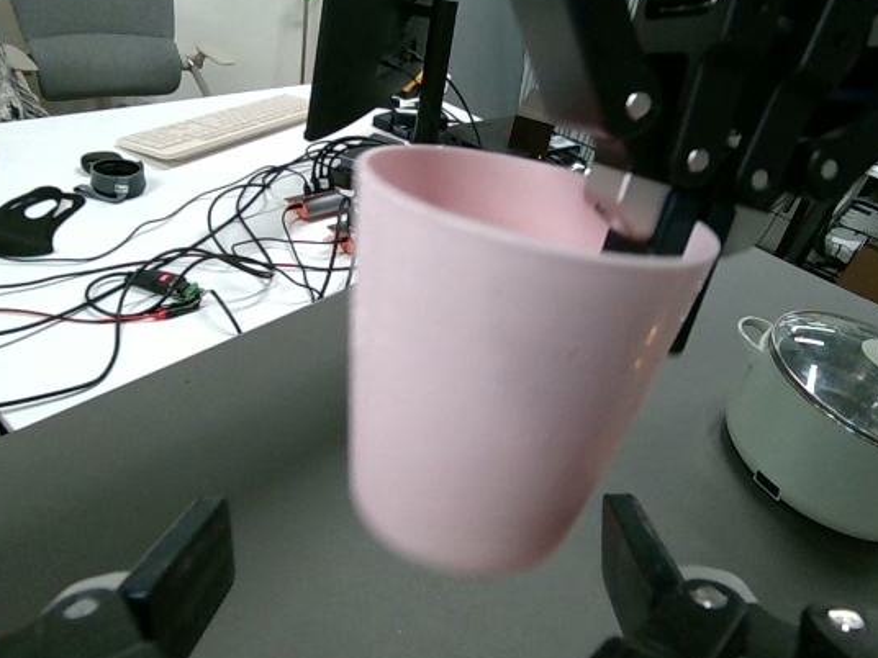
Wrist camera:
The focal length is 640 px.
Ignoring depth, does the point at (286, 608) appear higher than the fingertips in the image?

no

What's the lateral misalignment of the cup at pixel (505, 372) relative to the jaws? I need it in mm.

right by 22 mm

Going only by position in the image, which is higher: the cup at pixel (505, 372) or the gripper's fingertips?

the cup at pixel (505, 372)

